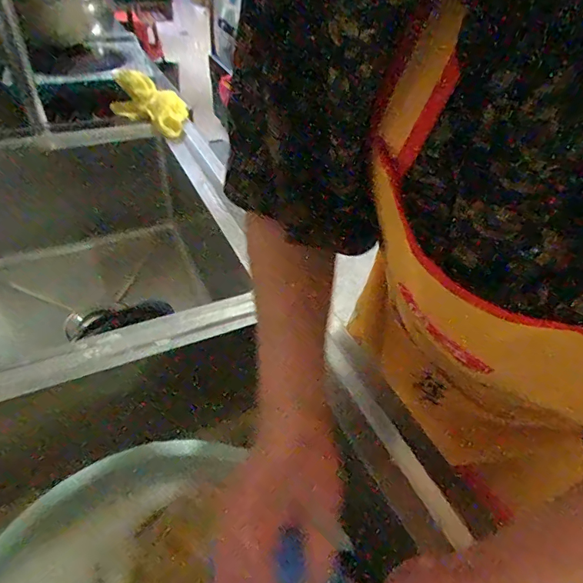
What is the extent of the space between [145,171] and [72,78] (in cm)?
19.9

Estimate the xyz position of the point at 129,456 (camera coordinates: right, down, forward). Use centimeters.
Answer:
(-17.5, 17.8, 48.2)

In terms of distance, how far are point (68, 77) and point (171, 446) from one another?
0.68 metres

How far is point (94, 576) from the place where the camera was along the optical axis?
429 millimetres

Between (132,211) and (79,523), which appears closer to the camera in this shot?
(79,523)

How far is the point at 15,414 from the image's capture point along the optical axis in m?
0.43

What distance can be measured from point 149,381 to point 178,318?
0.251 feet

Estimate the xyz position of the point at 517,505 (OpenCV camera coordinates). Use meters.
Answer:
(0.182, 0.173, 0.358)

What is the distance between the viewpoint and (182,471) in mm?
489

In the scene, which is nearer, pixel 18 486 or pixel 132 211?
pixel 18 486

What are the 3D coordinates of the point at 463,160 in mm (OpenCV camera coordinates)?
(92, -71, 237)

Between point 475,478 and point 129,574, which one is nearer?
point 475,478

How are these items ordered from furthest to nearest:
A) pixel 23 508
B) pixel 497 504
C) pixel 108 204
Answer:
pixel 108 204 > pixel 23 508 > pixel 497 504

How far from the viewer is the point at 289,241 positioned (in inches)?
14.92

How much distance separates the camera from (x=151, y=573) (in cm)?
44.0

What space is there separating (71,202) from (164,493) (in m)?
0.53

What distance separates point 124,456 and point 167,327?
144 mm

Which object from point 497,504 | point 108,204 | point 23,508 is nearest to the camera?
point 497,504

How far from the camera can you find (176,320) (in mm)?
512

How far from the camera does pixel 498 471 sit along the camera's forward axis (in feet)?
1.23

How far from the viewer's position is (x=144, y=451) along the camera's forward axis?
0.49 metres

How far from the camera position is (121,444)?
1.578 ft

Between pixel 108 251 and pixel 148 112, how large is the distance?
0.928 feet
